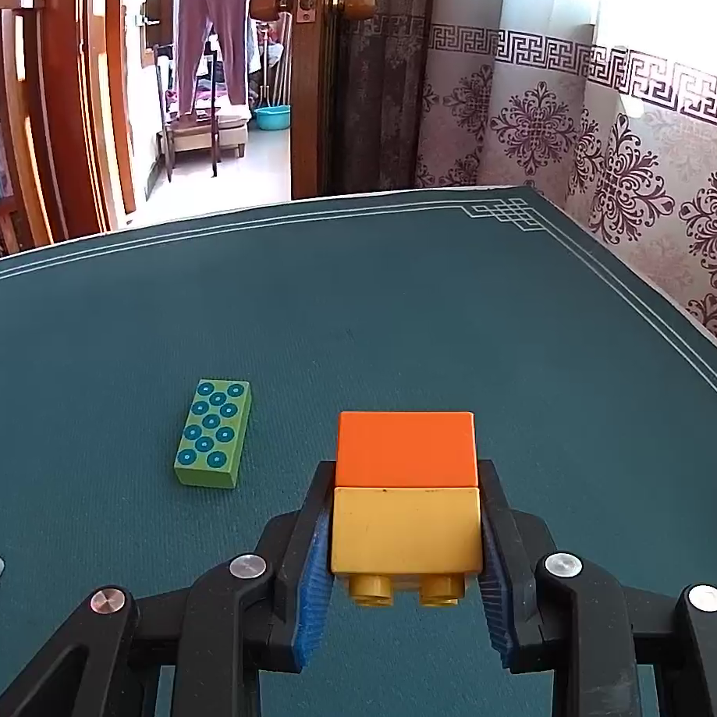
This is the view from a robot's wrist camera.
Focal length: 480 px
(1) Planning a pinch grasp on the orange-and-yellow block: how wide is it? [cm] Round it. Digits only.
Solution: 3
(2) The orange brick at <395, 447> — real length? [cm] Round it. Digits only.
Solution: 3
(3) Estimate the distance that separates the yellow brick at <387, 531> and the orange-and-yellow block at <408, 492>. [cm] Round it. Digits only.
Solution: 1
